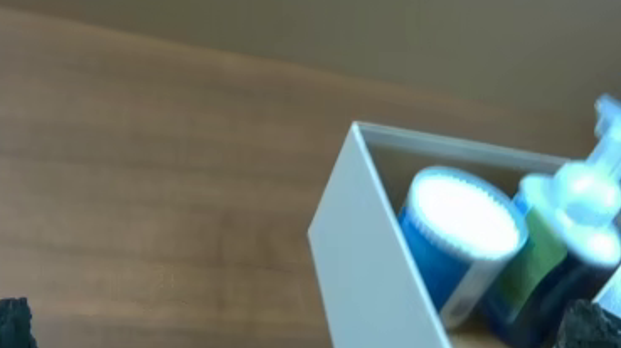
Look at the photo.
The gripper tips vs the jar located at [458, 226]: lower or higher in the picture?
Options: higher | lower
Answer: lower
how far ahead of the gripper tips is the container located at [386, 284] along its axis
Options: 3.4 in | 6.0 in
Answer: 6.0 in
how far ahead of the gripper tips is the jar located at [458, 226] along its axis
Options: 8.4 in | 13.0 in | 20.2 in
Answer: 8.4 in
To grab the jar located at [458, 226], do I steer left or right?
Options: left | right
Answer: right
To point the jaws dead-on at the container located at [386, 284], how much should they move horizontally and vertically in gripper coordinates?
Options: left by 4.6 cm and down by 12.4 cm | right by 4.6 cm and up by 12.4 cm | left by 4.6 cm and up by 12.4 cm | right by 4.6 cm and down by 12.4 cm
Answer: right by 4.6 cm and down by 12.4 cm
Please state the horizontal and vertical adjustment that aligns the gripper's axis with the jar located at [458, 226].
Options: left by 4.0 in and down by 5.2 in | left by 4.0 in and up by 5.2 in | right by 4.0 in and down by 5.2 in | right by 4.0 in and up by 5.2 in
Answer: right by 4.0 in and down by 5.2 in
